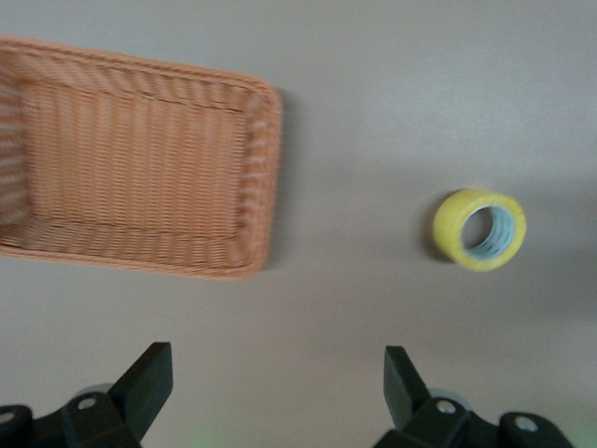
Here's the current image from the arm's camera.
The distance from the camera to the spot at pixel column 185, row 327 is 534 mm.
From the lens, the orange basket at column 266, row 178 is about 428 mm away.
The 3D distance between the spot at pixel column 213, row 141 and the orange basket at column 266, row 178 comes to 101 mm.
